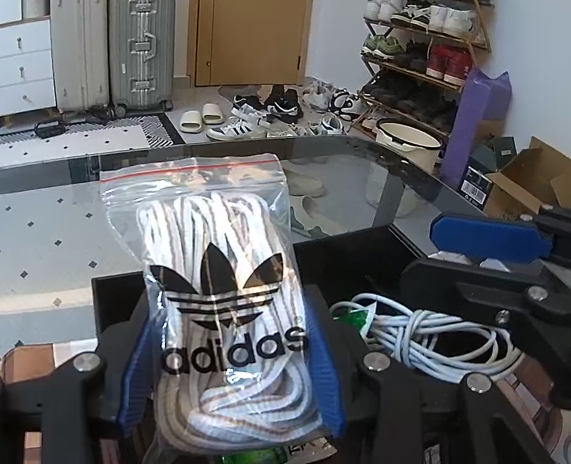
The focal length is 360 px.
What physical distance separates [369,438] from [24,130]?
6.533 ft

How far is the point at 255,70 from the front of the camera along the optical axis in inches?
95.42

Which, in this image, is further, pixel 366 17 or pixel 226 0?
pixel 226 0

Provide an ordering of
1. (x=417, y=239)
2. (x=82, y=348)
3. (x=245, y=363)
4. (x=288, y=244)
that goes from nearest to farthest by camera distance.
1. (x=245, y=363)
2. (x=288, y=244)
3. (x=82, y=348)
4. (x=417, y=239)

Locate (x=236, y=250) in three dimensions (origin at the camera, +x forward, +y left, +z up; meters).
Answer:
(0.122, 0.017, -0.006)

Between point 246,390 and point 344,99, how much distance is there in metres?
2.132

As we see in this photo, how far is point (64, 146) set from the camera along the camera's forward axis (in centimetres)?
134.0

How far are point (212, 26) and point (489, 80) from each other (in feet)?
5.851

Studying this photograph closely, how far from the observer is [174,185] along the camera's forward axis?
0.464 ft

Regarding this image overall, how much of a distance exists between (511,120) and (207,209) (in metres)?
1.701

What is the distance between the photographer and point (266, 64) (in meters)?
2.434

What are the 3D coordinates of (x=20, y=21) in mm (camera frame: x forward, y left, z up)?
(1127, 1257, 1017)

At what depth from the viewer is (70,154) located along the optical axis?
50.72 inches

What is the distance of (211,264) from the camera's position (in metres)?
0.116

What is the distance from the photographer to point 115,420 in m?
0.062

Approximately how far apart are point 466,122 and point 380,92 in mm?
568

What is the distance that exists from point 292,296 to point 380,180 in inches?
15.47

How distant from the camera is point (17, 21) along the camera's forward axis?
3.667 ft

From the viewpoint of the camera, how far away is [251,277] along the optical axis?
11.7 centimetres

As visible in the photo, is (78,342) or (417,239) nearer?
(78,342)

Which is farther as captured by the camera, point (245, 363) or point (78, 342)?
point (78, 342)

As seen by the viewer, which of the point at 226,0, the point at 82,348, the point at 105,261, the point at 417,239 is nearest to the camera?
the point at 82,348

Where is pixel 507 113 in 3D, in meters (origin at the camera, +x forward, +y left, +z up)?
(1.343, -1.050, 0.509)
